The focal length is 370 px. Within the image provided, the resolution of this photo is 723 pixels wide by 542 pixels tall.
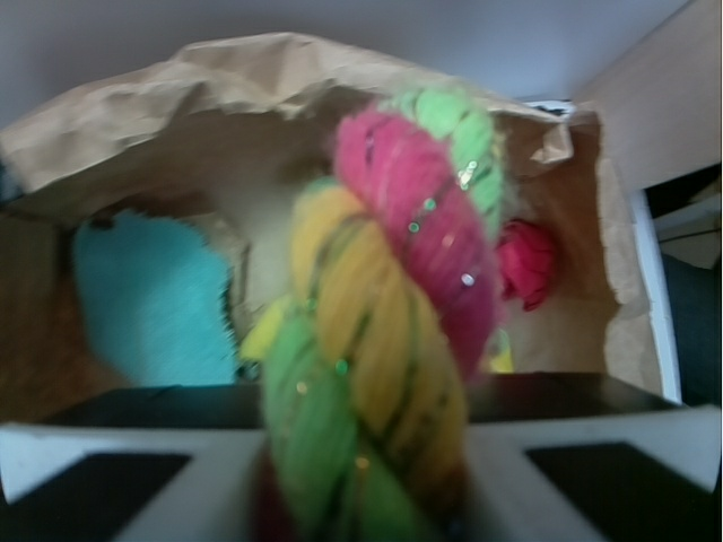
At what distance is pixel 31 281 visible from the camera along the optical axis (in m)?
0.173

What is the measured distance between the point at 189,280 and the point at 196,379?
0.183 ft

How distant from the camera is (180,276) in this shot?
0.212m

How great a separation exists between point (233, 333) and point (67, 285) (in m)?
0.097

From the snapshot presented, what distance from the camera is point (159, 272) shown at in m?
0.211

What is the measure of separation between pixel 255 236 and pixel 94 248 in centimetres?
9.3

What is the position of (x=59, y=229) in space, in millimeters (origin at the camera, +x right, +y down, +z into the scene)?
(-154, -25, 193)

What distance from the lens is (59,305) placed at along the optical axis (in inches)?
7.63

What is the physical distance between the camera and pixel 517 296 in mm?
183

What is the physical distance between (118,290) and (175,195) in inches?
2.50

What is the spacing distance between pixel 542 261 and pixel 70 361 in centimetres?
25.4

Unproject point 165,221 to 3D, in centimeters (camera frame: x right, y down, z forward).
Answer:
(-10.4, -3.2, 21.4)

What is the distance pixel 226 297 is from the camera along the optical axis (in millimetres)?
213

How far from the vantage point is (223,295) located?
213 mm

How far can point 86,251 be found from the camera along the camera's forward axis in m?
0.208

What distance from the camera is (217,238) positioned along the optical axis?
0.710 feet

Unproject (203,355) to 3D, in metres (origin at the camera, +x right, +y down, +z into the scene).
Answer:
(-0.078, 0.044, 0.206)

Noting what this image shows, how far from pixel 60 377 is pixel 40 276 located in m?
0.056
